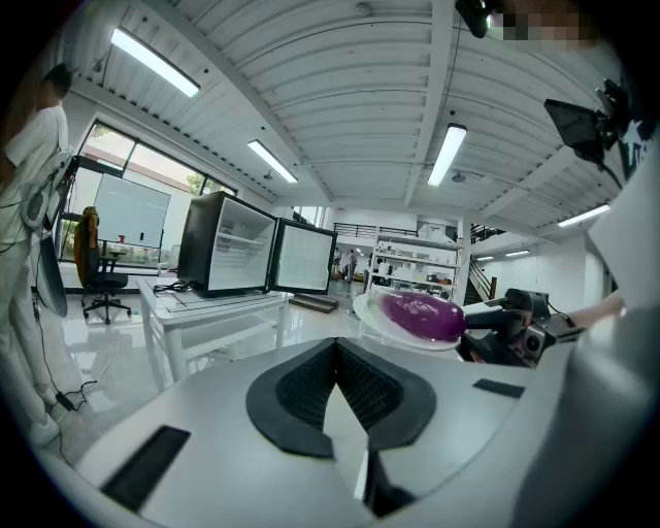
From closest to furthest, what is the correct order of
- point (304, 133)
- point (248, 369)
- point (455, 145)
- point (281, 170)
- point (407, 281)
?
point (248, 369) → point (455, 145) → point (304, 133) → point (281, 170) → point (407, 281)

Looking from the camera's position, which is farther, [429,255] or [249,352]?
[429,255]

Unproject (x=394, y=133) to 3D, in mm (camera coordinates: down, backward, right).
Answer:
(-1791, -1704, 863)

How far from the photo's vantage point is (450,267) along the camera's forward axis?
3088 millimetres

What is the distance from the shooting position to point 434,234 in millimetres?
2962

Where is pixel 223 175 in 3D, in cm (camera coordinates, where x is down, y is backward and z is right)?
(-204.1, -293.5, -254.9)

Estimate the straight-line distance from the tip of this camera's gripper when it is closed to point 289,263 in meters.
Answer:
0.934

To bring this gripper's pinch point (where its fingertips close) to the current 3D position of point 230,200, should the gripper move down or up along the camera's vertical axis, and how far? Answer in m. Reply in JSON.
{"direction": "up", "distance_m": 0.345}

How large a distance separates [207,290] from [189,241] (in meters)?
0.301

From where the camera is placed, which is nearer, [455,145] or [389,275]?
[455,145]

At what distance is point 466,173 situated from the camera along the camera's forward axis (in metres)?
1.971

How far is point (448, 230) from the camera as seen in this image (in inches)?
148.66

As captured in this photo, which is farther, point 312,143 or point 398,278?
point 398,278

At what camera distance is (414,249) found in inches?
131.14

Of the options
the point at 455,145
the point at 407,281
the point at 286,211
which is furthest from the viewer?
the point at 286,211

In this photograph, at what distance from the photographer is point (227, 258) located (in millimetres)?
876

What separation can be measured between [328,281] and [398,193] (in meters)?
3.283

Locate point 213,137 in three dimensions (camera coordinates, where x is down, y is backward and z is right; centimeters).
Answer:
(-228.0, -195.8, -214.7)

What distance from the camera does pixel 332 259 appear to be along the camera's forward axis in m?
1.133

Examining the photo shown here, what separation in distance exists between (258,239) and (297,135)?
7.083ft

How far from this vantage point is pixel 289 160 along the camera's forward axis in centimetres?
269.3

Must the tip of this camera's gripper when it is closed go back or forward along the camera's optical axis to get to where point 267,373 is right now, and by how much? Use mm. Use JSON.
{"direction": "back", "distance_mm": 48}

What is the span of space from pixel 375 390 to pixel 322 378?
0.121ft

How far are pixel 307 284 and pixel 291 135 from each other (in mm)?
2449

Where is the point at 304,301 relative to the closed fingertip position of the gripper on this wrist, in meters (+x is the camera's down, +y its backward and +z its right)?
(0.876, -3.491, -0.656)

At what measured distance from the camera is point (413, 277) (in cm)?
310.0

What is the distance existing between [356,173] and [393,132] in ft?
4.248
